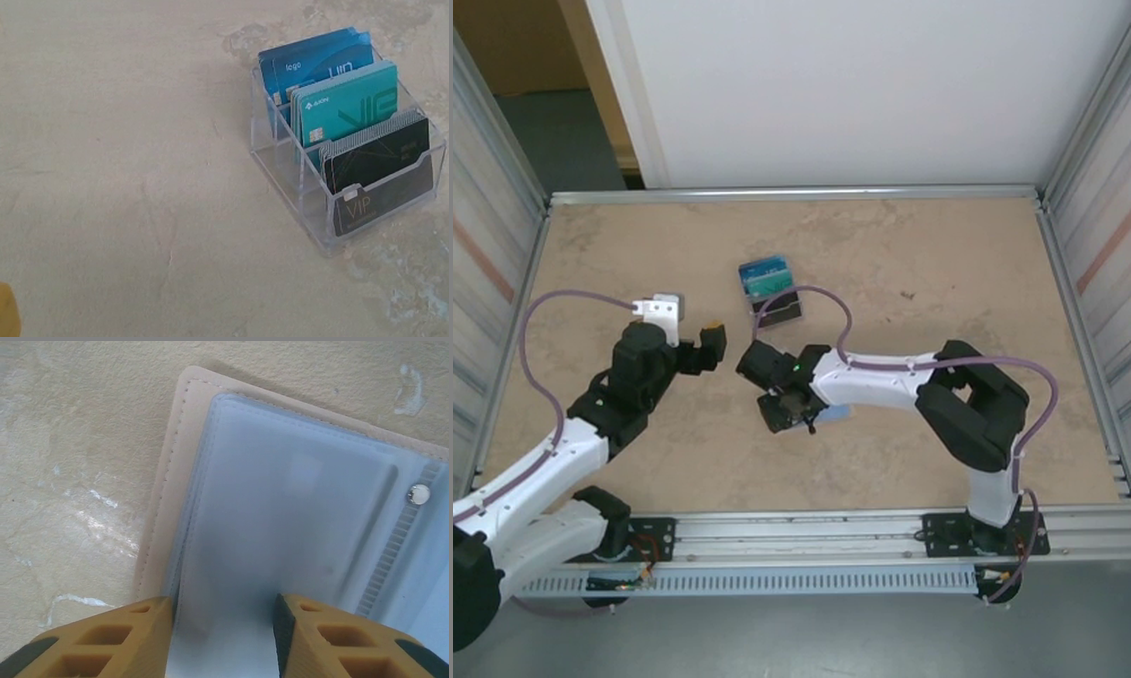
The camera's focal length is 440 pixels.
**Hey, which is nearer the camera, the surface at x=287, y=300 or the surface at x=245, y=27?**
The surface at x=287, y=300.

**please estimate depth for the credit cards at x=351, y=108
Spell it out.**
Two hundred ninety-seven millimetres.

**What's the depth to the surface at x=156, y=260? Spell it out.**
Two hundred seventy-six millimetres.

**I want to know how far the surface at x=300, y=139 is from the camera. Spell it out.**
Two hundred ninety millimetres.

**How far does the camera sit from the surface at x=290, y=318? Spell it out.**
Two hundred sixty-four millimetres.

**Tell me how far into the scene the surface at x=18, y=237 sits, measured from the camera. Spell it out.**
Two hundred seventy-five millimetres.

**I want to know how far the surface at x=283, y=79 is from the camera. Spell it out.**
Two hundred ninety-two millimetres.

